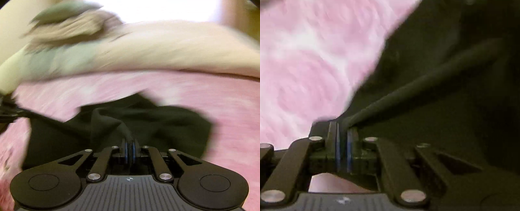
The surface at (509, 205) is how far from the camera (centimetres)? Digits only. 6.1
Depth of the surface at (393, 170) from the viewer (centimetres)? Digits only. 8.1
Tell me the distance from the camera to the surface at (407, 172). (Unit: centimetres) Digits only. 8.1
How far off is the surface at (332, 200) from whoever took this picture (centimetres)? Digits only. 6.3
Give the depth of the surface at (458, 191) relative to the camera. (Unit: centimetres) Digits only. 6.7
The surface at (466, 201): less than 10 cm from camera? yes
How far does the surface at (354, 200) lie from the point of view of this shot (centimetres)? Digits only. 6.5
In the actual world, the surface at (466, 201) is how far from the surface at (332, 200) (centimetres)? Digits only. 3.7
